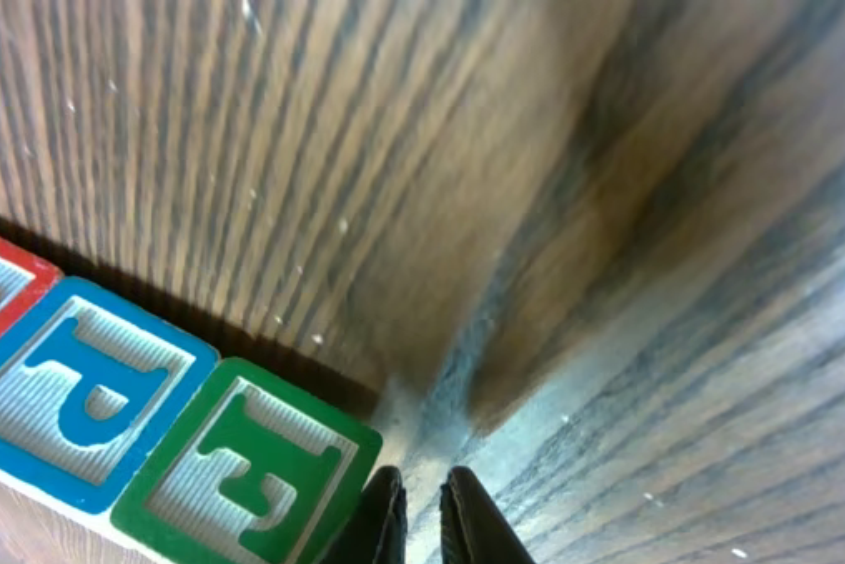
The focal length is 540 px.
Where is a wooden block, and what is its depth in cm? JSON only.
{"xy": [237, 501], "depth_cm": 8.5}
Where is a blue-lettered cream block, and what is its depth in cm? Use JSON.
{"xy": [67, 400], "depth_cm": 8.6}
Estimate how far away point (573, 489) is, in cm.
9.7
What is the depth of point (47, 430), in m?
0.083
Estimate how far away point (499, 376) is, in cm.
8.2
